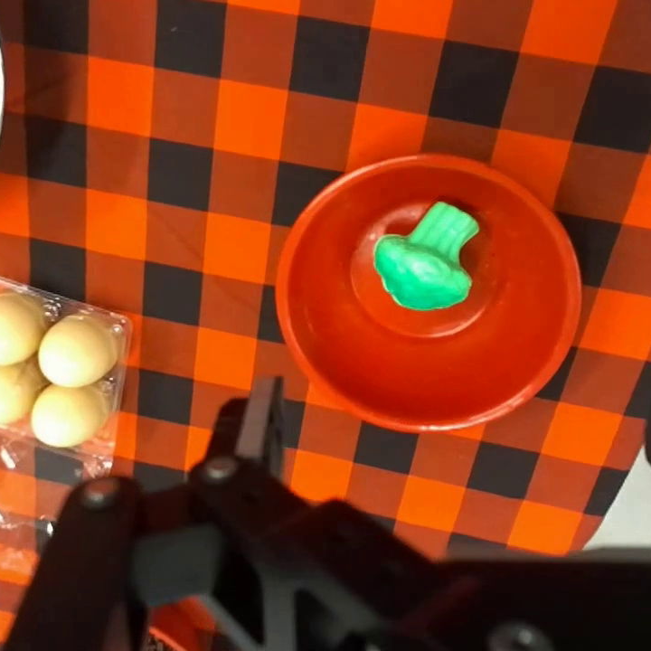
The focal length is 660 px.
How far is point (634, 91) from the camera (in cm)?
35.3
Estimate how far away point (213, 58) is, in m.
0.38
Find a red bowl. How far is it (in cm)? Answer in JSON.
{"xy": [435, 369], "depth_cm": 41.2}
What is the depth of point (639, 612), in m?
0.09
